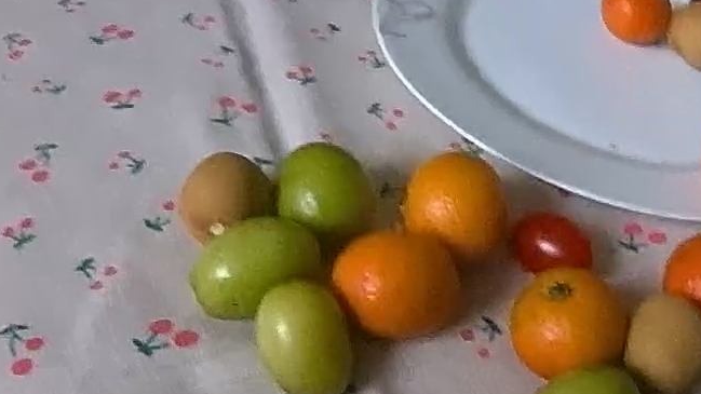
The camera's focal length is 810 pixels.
1. Is the breadth of the brown kiwi at (225,189) smaller than 1 cm?
A) Yes
B) No
B
2. How far off is the brown kiwi at (225,189) from whoever took this picture?
A) 7.3 cm
B) 12.7 cm
C) 22.2 cm
C
3. The green fruit at (302,330) and the white plate at (488,9): which of them is farther from the lens?
A) the white plate
B) the green fruit
A
